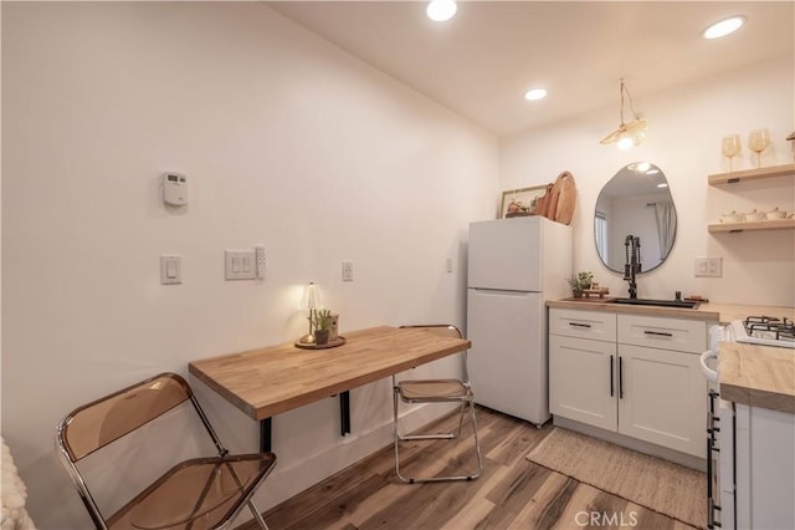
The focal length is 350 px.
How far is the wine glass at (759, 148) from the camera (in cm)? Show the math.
Edge pixels: (759, 129), (759, 167)
Actual size ~ 22.1 cm
Apparent size = 167 - 129 = 38 px
Depth = focal length * actual size / apparent size = 350 * 22.1 / 38 = 203.6 cm
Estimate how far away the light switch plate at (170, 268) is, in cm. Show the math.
Edge pixels: (170, 255), (170, 284)
Actual size ~ 11.7 cm
Apparent size = 284 - 255 = 29 px
Depth = focal length * actual size / apparent size = 350 * 11.7 / 29 = 141.2 cm
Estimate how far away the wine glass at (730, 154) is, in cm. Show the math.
Edge pixels: (731, 134), (731, 171)
Actual size ~ 21.9 cm
Apparent size = 171 - 134 = 37 px
Depth = focal length * actual size / apparent size = 350 * 21.9 / 37 = 207.2 cm
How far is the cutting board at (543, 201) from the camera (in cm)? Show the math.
Edge pixels: (551, 183), (544, 216)
Actual size ~ 27.4 cm
Apparent size = sqrt((551 - 544)**2 + (216 - 183)**2) = 34 px
Depth = focal length * actual size / apparent size = 350 * 27.4 / 34 = 282.1 cm
